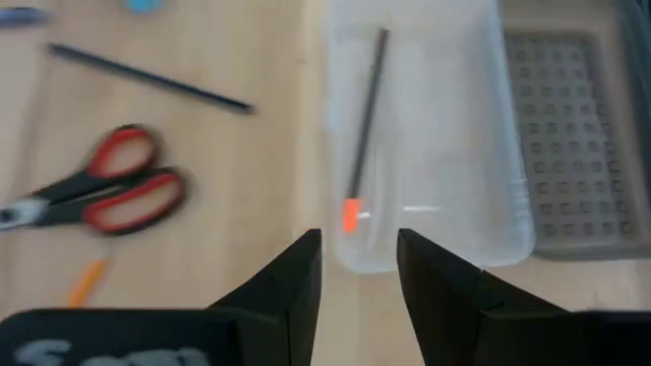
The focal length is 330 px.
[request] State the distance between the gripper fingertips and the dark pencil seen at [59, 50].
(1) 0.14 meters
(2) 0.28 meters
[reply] 2
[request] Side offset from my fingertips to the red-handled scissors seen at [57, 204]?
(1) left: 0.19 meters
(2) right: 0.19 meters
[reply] 1
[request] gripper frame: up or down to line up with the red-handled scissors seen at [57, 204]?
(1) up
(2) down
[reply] 2
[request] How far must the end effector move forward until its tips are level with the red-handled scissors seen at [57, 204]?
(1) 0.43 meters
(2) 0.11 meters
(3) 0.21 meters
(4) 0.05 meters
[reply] 2
